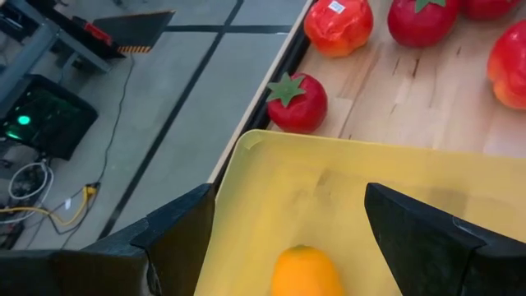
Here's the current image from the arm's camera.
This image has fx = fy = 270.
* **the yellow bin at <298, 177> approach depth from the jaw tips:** 176mm
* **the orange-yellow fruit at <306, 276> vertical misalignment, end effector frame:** down by 109mm
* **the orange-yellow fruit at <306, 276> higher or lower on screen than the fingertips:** lower
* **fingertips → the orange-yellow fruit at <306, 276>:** 129mm
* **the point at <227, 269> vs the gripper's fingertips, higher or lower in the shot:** lower
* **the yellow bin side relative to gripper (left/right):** right
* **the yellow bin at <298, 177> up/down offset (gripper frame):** down by 75mm
